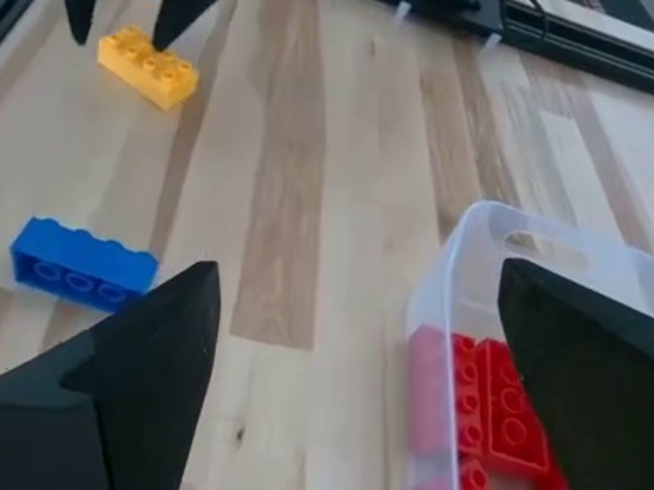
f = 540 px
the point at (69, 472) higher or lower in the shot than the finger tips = Lower.
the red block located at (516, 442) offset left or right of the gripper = 3.6 in right.
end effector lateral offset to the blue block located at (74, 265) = 4.7 in left.
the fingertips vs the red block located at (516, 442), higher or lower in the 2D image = Higher.
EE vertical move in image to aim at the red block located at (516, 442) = Down.
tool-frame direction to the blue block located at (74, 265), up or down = Down.
